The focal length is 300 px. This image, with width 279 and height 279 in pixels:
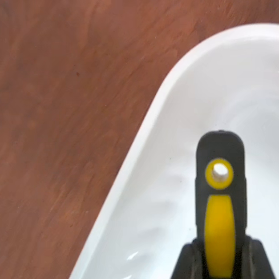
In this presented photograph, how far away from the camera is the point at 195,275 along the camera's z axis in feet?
0.270

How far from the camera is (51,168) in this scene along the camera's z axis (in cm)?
24.4

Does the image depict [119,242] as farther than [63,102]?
No

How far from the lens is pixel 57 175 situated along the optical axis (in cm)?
24.1

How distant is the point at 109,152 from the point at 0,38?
13.9 cm

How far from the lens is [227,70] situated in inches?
5.95

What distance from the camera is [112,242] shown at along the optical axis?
160mm

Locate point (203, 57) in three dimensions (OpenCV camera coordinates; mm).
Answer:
(30, -36, 135)

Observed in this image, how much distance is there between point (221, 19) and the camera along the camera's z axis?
0.632 ft

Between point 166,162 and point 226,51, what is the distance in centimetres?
6.3

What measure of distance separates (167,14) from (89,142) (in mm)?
101

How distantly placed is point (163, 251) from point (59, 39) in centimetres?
16.6

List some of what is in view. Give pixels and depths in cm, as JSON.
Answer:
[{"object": "box", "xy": [271, 33], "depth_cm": 11.7}]

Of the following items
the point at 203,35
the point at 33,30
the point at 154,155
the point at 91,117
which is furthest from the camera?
the point at 33,30

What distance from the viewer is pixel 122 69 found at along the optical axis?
225 millimetres

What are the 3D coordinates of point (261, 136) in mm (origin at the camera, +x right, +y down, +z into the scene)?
(72, -1, 168)

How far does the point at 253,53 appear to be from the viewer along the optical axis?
137 mm

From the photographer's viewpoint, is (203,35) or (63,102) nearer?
(203,35)
